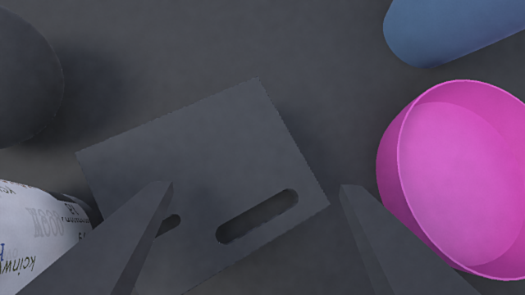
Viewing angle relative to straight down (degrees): 18
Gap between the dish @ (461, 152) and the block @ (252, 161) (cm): 5.1
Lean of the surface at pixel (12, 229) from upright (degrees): 0
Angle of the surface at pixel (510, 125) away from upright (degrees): 9
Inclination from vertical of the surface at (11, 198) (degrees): 0
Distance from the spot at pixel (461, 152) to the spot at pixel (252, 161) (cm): 15.8
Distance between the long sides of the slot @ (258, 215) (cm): 0.8
